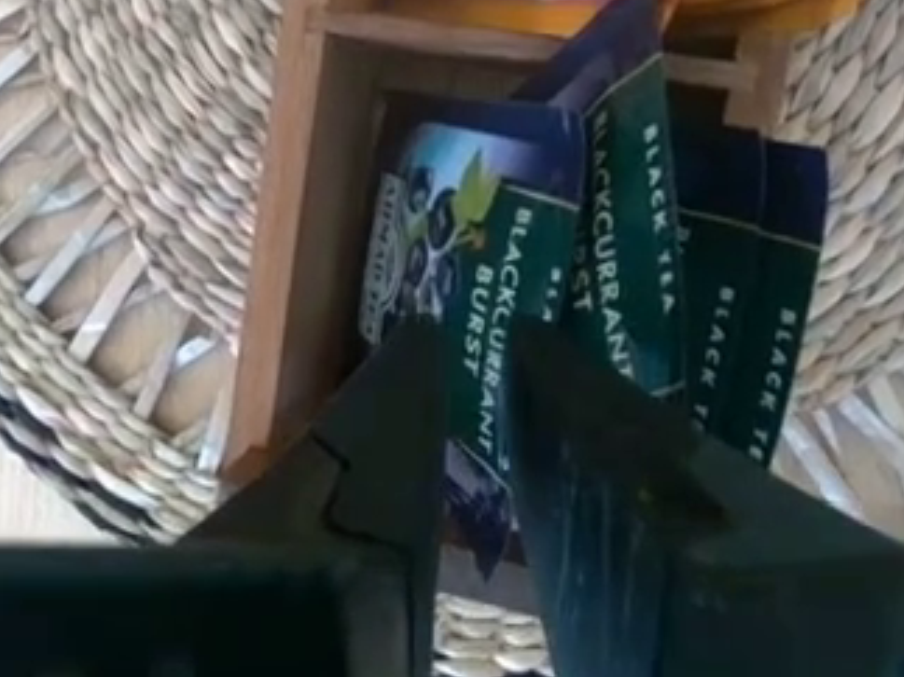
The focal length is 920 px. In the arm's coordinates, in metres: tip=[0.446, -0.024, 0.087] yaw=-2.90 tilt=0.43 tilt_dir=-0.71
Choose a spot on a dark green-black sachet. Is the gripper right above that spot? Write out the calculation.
Dark green-black sachet: at (457, 253)
Going straight down, the gripper lands at: (534, 304)
Gap right in the picture ≈ -0.007 m
Gap up in the picture ≈ 0.014 m
Picture right, in the arm's axes = (cos(yaw), sin(yaw)) = (cos(-2.90), sin(-2.90)) = (-0.971, -0.239)
Picture up, in the arm's axes = (-sin(yaw), cos(yaw)) = (0.239, -0.971)
Move = gap right × picture right + gap up × picture up = -0.007 × (-0.971, -0.239) + 0.014 × (0.239, -0.971) = (0.010, -0.012) m
Target = tip + move = (0.446, -0.024) + (0.010, -0.012) = (0.456, -0.036) m
Distance to move = √(0.010² + (-0.012)²) = 0.016 m
Lined up (within 0.02 m)? 0.016 < 0.02, so yes
